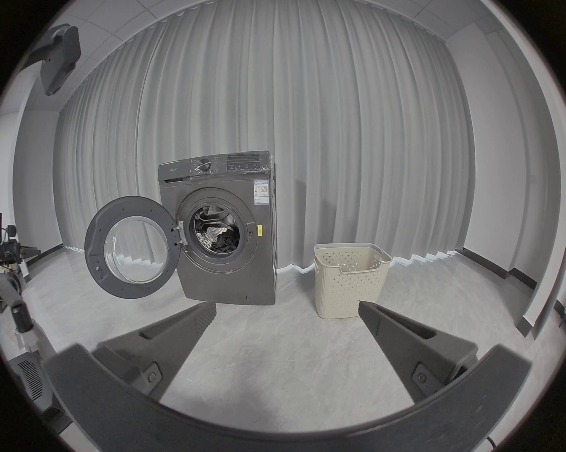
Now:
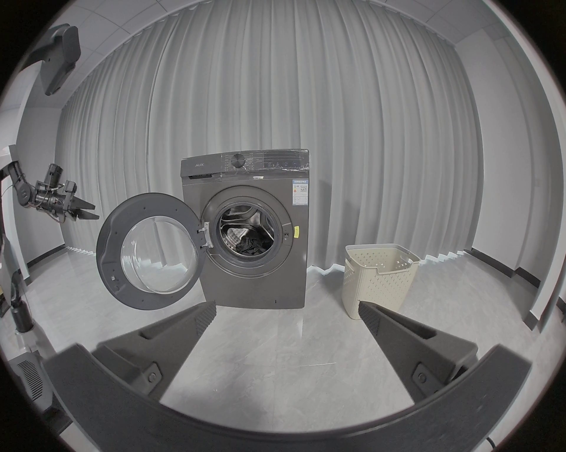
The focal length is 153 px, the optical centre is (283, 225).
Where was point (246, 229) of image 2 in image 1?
[224, 228]
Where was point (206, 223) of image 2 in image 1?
[180, 222]
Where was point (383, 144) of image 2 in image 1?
[361, 142]
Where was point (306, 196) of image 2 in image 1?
[267, 196]
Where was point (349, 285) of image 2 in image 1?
[317, 284]
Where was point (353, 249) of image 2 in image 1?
[323, 248]
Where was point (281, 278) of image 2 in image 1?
[250, 274]
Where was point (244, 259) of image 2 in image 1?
[215, 256]
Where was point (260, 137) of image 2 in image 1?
[238, 139]
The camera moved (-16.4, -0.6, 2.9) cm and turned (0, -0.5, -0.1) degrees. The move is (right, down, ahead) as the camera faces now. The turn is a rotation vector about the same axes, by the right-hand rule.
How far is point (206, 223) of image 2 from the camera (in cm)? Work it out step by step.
In image 1: (180, 222)
Lens distortion: too large to triangulate
Estimated depth ≈ 68.8 cm
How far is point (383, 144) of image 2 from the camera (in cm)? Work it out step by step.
In image 1: (361, 142)
Lens distortion: too large to triangulate
Estimated depth ≈ 91.9 cm
